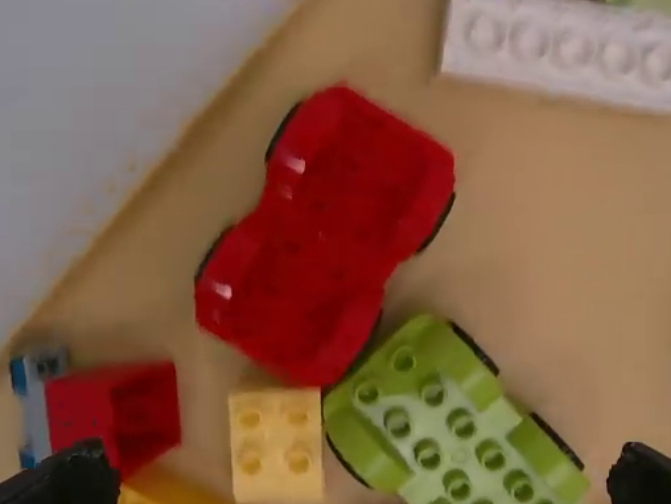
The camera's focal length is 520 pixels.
The real-world distance between the small pale yellow block seen at (276, 443) and the long white block seen at (575, 46) is approximately 0.177 meters.
The vector from the point at (655, 248) to the point at (573, 101) has a length of 0.066 meters.
The camera depth at the small pale yellow block seen at (276, 443) is 0.182 meters.
The vector from the point at (175, 502) to the point at (25, 128) has a length of 0.150 meters.
The photo places the point at (25, 128) at a depth of 0.200 meters.
